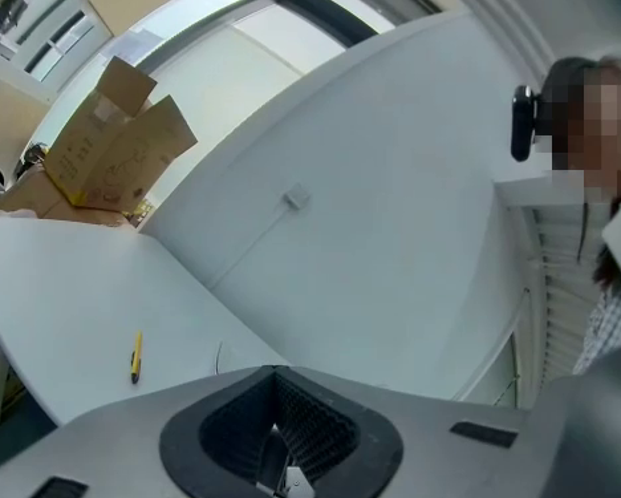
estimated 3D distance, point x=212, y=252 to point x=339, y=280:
53.8 cm.
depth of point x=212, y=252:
71.7 cm.
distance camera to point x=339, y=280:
86.8 cm.
